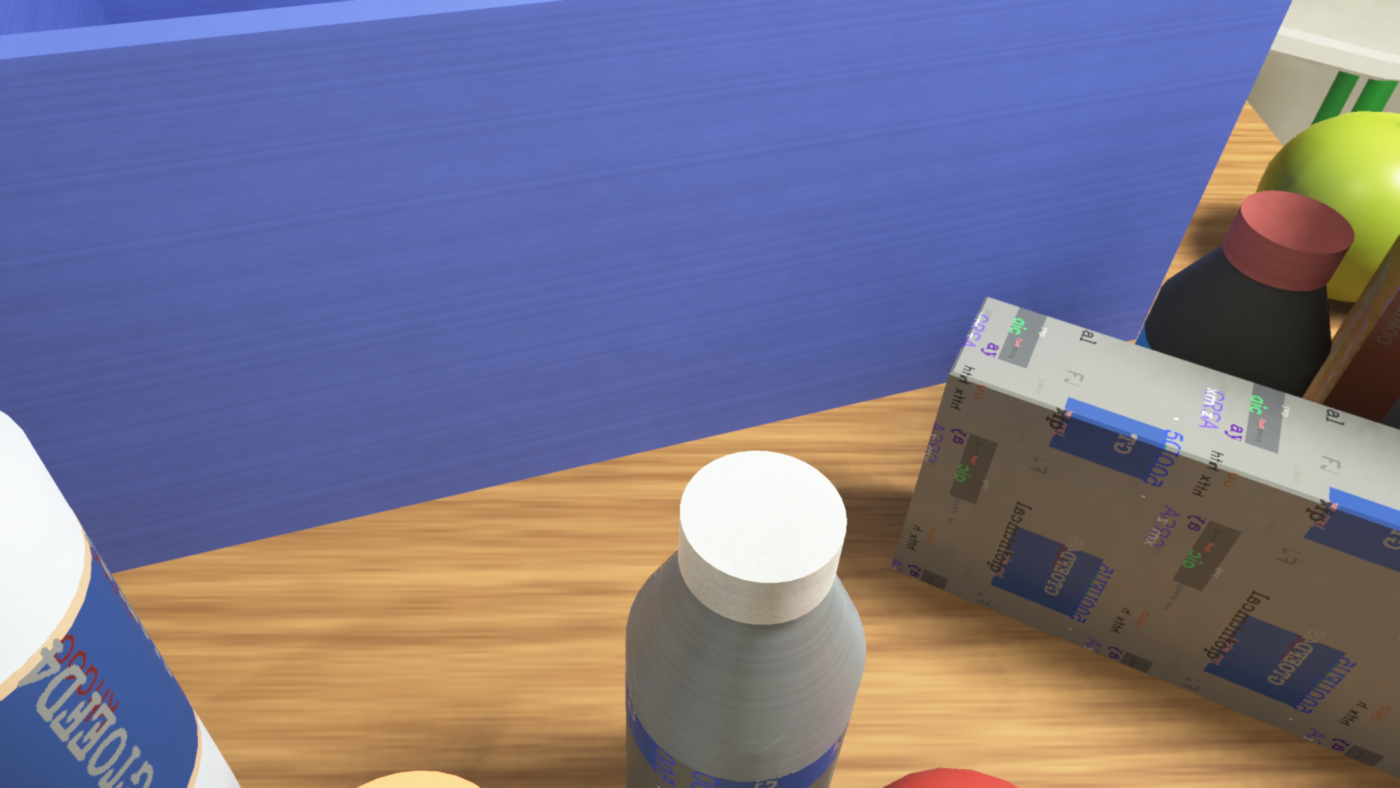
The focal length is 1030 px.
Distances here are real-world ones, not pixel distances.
The estimated distance from pixel (x=1004, y=253) to pixel (x=391, y=742) is 25.6 cm.
The camera is separated from the bottle at (x=745, y=635) by 18.8 cm.
For pixel (x=1349, y=560) versus pixel (x=1004, y=253), the deeper object is pixel (x=1004, y=253).
Measured from the camera, pixel (x=1111, y=124) is 33.9 cm away.
The distance from the camera to pixel (x=978, y=563) is 32.0 cm.
In this image, the depth of pixel (x=614, y=550) is roughly 34.2 cm.
Going straight from the bottle at (x=745, y=635) to pixel (x=1349, y=560) covers 17.0 cm.
